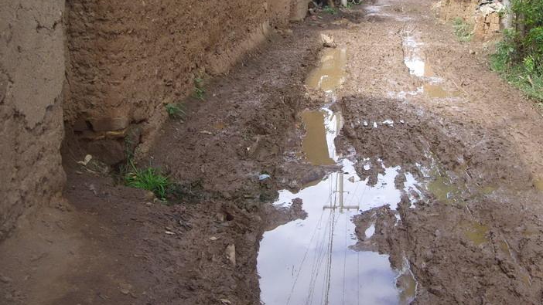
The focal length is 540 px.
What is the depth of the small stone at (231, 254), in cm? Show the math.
Endpoints: (232, 244), (233, 265)
Physical span ≈ 15.6 cm
Apparent span = √((233 - 232)² + (265 - 244)²) = 21 px
Distance from the camera = focal length × physical span / apparent span = 540 × 15.6 / 21 = 401.1 cm
